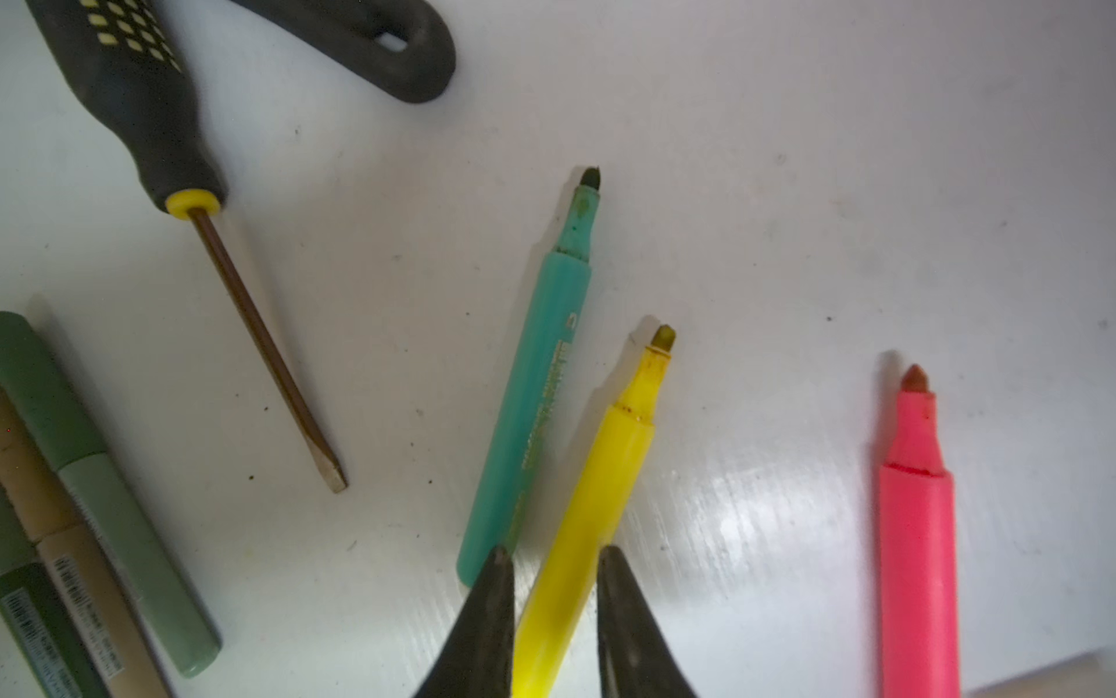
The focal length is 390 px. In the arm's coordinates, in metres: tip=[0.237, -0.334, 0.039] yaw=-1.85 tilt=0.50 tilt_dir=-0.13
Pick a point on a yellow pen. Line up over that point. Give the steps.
Yellow pen: at (564, 585)
Spot straight below the gripper: (559, 539)
Offset right in the image ≈ 0.001 m
Offset up in the image ≈ -0.012 m
Image right, in the arm's axes = (cos(yaw), sin(yaw)) = (cos(-1.85), sin(-1.85)) = (-0.276, -0.961)
Image up, in the arm's axes = (-sin(yaw), cos(yaw)) = (0.961, -0.276)
Move = offset right × image right + offset up × image up = 0.001 × (-0.276, -0.961) + (-0.012) × (0.961, -0.276) = (-0.012, 0.002) m
Goal = tip + move = (0.237, -0.334) + (-0.012, 0.002) = (0.225, -0.332) m
Length of the move = √((-0.012)² + 0.002²) = 0.012 m
Already lined up (within 0.02 m)? 0.012 < 0.02, so yes
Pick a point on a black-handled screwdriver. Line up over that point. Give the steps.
Black-handled screwdriver: at (106, 39)
Spot straight below the gripper: (559, 539)
Offset right in the image ≈ -0.130 m
Offset up in the image ≈ 0.135 m
Image right, in the arm's axes = (cos(yaw), sin(yaw)) = (cos(-1.85), sin(-1.85)) = (-0.276, -0.961)
Image up, in the arm's axes = (-sin(yaw), cos(yaw)) = (0.961, -0.276)
Move = offset right × image right + offset up × image up = -0.130 × (-0.276, -0.961) + 0.135 × (0.961, -0.276) = (0.166, 0.088) m
Goal = tip + move = (0.237, -0.334) + (0.166, 0.088) = (0.403, -0.246) m
Length of the move = √(0.166² + 0.088²) = 0.188 m
Already lined up (within 0.02 m)? 0.188 ≥ 0.02, so no
